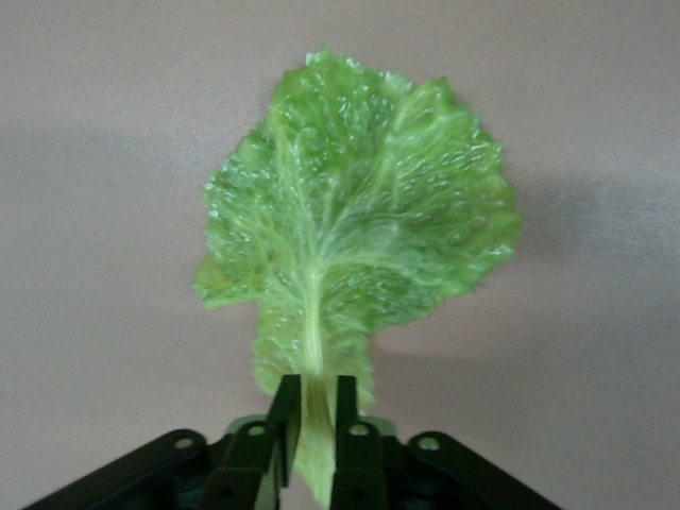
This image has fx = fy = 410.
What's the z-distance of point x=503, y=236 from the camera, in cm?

Depth: 16.6 cm.

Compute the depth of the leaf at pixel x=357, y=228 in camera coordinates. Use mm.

Estimated at 161 mm.

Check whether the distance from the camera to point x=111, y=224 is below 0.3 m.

yes

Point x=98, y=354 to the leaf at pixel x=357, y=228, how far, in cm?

It comes to 14.3 cm.

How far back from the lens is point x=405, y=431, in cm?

Its depth is about 19.0 cm.

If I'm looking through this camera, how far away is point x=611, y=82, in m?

It's 0.157 m away.

